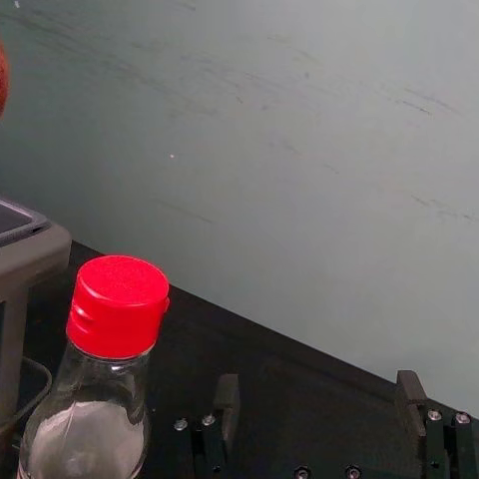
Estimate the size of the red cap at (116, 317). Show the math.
Real span ≈ 3.5 cm
Edges: (108, 357), (130, 256)
Span in the image = √((130 - 108)² + (357 - 256)²) = 103 px
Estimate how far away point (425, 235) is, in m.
0.654
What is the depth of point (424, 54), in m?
0.565
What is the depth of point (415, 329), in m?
0.716
